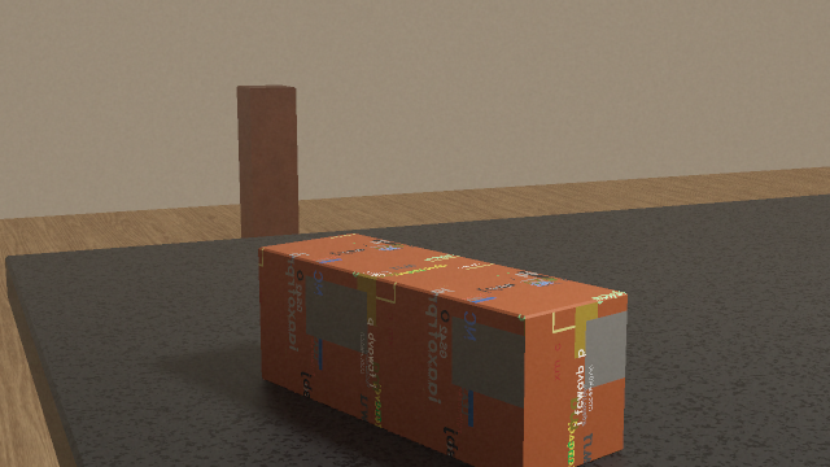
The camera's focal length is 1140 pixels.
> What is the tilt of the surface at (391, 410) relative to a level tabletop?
around 90°
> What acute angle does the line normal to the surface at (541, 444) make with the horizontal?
around 0°
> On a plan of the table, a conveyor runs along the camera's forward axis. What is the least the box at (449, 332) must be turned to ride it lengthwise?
around 41°
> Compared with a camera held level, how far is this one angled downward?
around 10°
